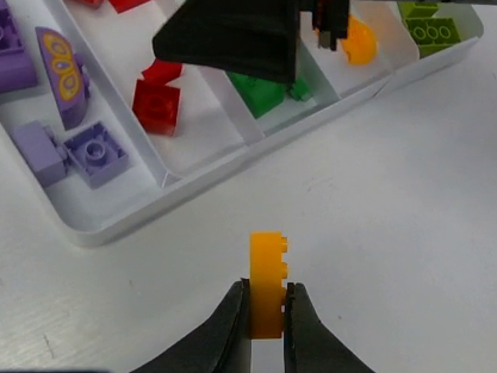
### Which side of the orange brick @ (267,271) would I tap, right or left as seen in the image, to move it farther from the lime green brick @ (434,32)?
Right

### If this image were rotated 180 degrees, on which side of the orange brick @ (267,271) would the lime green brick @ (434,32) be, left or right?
Left

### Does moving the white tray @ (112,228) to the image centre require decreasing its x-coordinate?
No

